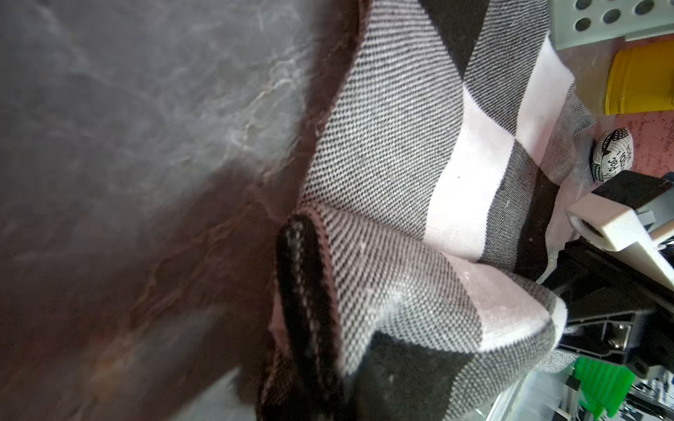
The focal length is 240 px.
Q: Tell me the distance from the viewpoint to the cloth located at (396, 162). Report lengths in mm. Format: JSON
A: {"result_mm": 100}
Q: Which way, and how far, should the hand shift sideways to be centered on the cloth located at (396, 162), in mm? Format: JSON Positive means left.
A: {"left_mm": -26}
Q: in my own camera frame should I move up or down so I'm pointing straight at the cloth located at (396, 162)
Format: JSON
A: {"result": "up"}
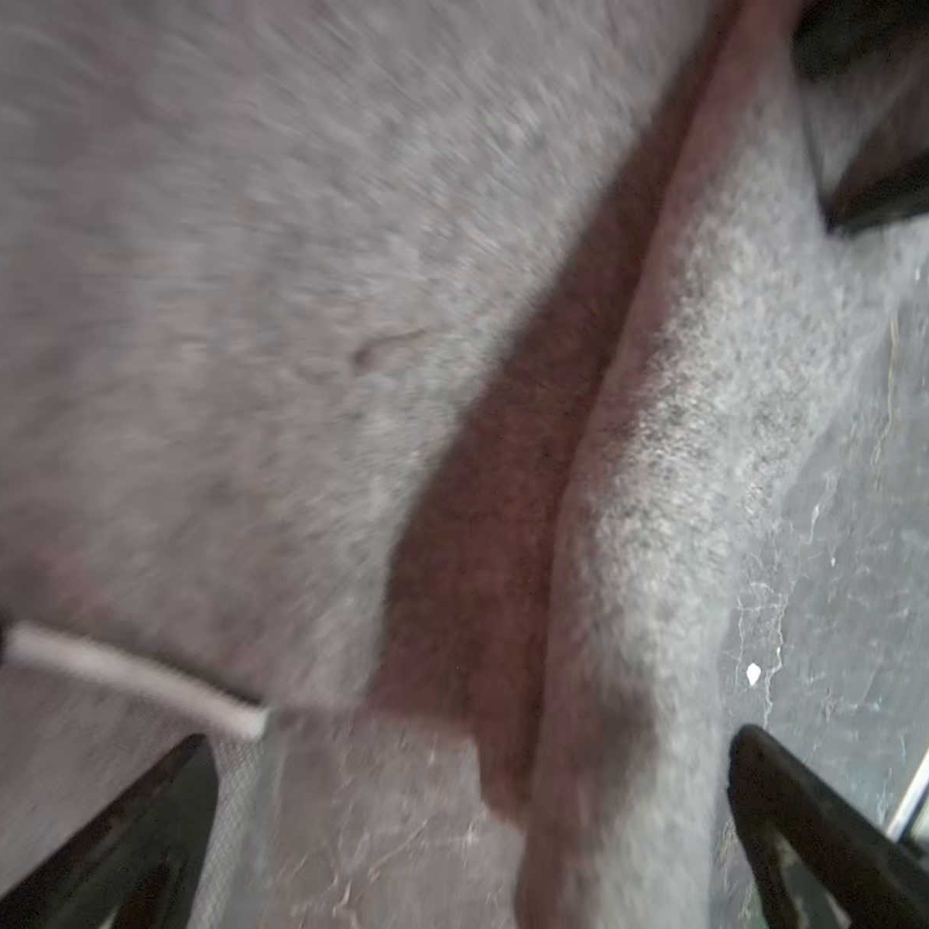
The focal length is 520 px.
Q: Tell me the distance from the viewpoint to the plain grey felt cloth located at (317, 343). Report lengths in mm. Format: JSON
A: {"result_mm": 147}
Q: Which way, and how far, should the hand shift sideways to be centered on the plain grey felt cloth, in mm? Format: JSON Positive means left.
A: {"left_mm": 44}
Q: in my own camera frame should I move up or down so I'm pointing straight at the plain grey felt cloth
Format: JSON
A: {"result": "up"}
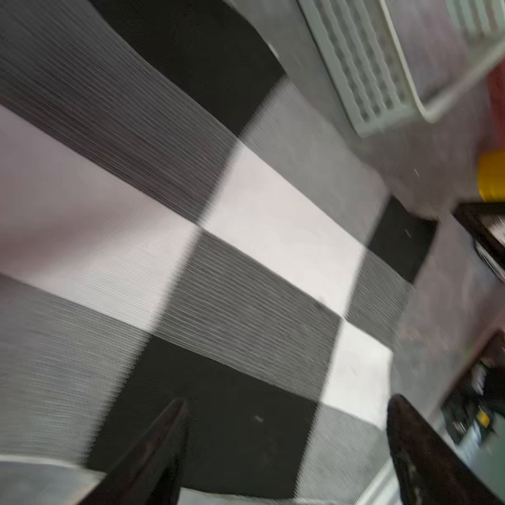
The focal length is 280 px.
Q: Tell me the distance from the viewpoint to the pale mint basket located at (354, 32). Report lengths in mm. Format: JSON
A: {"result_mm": 253}
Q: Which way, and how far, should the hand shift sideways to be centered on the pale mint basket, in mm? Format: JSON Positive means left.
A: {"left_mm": -59}
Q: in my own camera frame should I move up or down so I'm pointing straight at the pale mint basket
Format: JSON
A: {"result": "up"}
